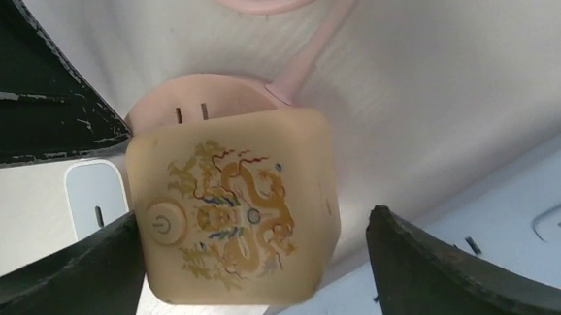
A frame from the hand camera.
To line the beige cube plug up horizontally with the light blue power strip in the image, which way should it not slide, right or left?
Left.
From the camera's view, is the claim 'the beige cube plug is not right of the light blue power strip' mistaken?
No.
